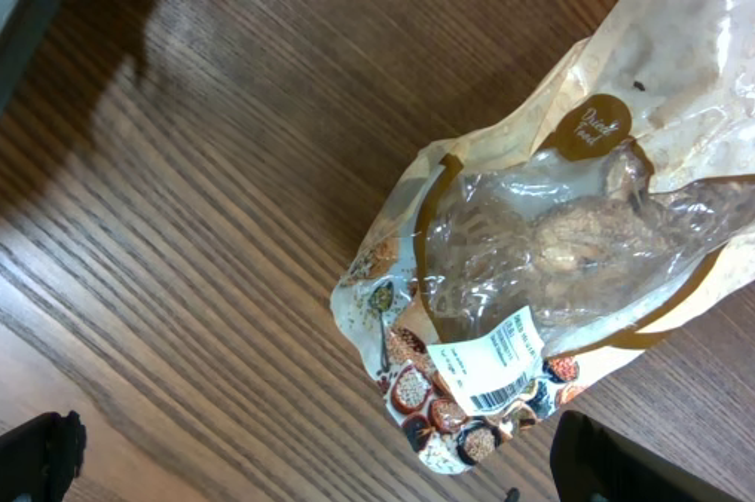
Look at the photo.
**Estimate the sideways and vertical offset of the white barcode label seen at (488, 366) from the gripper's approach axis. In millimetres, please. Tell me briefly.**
You'd move 65 millimetres right and 38 millimetres down.

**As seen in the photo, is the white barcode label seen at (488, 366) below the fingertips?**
No.

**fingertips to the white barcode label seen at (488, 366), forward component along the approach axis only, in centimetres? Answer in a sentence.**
The axial distance from the jaws to the white barcode label seen at (488, 366) is 7.2 centimetres.

